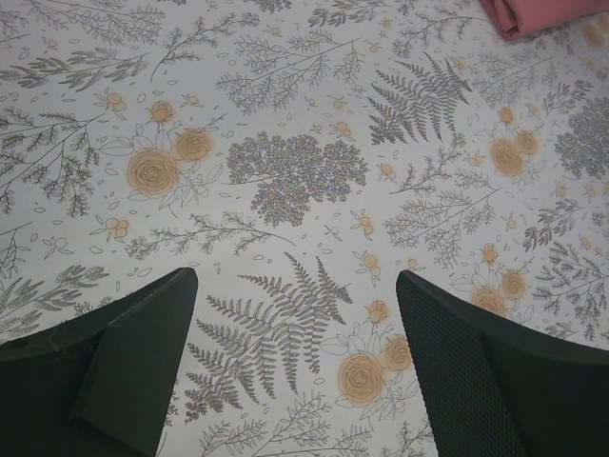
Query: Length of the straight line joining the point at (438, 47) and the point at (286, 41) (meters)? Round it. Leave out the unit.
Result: 0.18
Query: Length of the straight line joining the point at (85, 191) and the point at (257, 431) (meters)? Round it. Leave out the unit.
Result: 0.22
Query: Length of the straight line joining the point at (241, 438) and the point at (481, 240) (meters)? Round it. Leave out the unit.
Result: 0.29
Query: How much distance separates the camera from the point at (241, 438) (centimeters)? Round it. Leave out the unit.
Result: 27
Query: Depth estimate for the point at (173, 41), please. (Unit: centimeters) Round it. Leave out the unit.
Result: 33
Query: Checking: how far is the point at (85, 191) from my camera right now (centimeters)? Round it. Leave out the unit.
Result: 28
